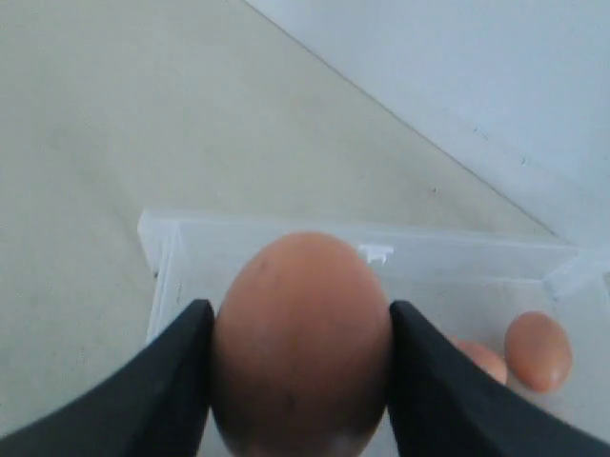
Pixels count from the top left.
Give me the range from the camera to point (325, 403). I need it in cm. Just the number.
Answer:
8.5
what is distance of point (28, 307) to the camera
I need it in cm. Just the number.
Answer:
34.3
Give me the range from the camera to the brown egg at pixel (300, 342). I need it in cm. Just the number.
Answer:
8.5
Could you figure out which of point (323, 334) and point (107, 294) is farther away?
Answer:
point (107, 294)
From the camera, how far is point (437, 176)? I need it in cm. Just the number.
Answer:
47.2
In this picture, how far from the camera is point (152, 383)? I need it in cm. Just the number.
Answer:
7.9
